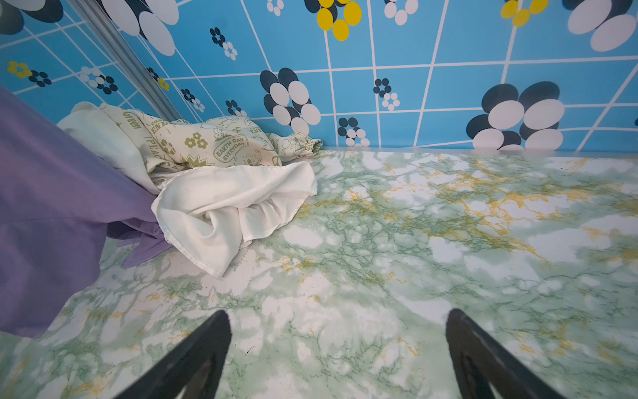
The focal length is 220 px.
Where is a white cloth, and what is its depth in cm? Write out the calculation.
Position in the image: (218, 208)
Endpoints: (209, 166), (265, 236)
Span in pixels = √((265 − 209)² + (236 − 166)²) = 90 px
Physical span ≈ 15.2 cm
Depth = focal length × physical span ÷ span in pixels = 220 × 15.2 ÷ 90 = 37.2 cm
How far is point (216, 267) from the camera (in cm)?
37.8
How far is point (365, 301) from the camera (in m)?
0.316
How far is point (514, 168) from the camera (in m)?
0.406
